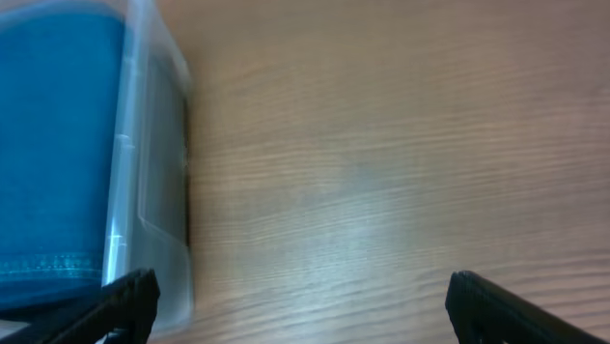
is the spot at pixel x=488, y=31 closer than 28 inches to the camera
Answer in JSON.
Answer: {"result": true}
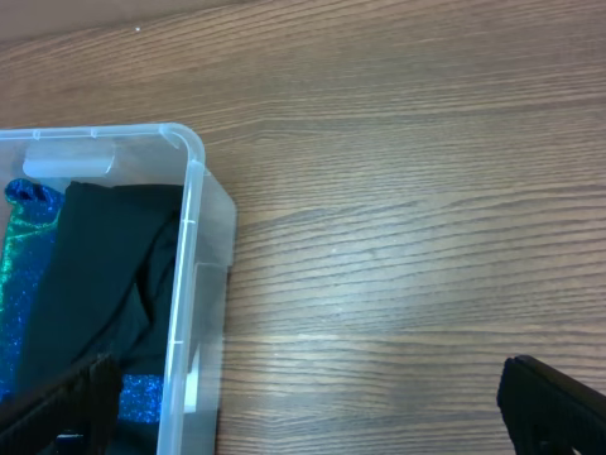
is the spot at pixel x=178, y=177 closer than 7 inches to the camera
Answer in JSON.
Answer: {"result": false}
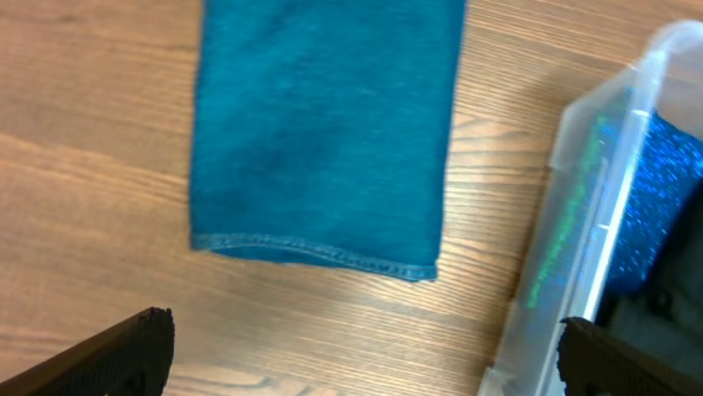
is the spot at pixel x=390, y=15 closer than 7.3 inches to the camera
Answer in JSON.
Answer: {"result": false}
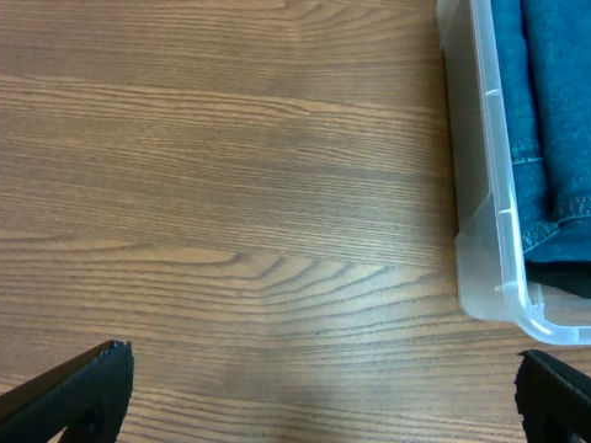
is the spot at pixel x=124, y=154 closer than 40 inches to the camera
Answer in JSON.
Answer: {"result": true}
